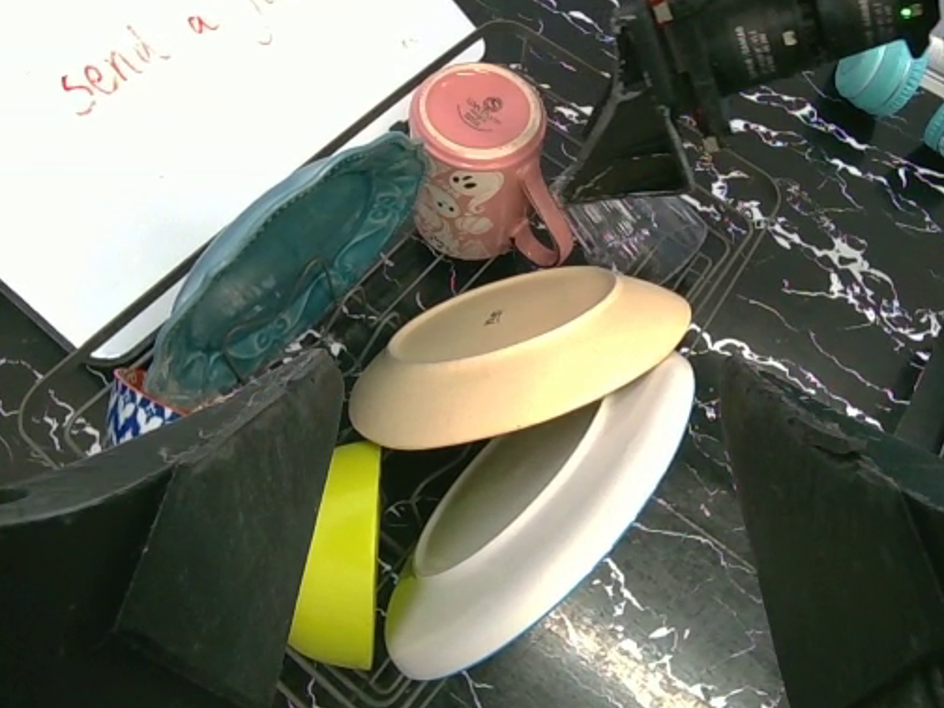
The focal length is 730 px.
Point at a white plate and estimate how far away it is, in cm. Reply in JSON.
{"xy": [549, 497], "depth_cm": 30.4}
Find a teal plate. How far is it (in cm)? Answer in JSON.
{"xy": [304, 244], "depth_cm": 43.0}
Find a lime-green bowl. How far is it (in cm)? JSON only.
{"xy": [338, 596], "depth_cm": 32.3}
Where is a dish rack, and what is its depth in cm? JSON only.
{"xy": [62, 413], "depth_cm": 46.9}
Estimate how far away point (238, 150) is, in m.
0.51
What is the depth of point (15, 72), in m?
0.45
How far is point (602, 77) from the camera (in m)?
0.68
